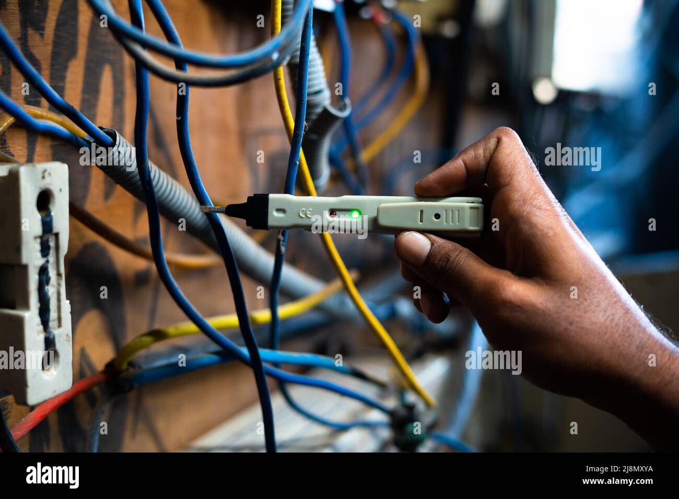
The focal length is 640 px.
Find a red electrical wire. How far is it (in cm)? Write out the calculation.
Position in the image: (56, 403)
Endpoints: (11, 433), (106, 371)
Apparent size = sqrt((106 - 11)^2 + (433 - 371)^2) = 113 px
Actual size ≈ 6.0 cm
Depth = focal length * actual size / apparent size = 640 * 6.0 / 113 = 34.0 cm
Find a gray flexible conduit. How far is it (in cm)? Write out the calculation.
Position in the image: (202, 229)
Endpoints: (102, 130), (345, 315)
Apparent size = sqrt((345 - 102)^2 + (315 - 130)^2) = 305 px
Actual size ≈ 18.2 cm
Depth = focal length * actual size / apparent size = 640 * 18.2 / 305 = 38.2 cm
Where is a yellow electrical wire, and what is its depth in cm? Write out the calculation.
Position in the image: (223, 323)
Endpoints: (115, 356), (358, 274)
Apparent size = sqrt((358 - 115)^2 + (356 - 274)^2) = 256 px
Actual size ≈ 16.3 cm
Depth = focal length * actual size / apparent size = 640 * 16.3 / 256 = 40.8 cm
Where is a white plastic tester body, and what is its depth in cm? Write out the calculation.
Position in the image: (377, 212)
Endpoints: (269, 210), (482, 214)
Apparent size = sqrt((482 - 269)^2 + (214 - 210)^2) = 213 px
Actual size ≈ 10.6 cm
Depth = focal length * actual size / apparent size = 640 * 10.6 / 213 = 31.8 cm
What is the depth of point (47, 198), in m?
0.28
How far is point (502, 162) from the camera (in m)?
0.34
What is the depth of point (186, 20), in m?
0.43
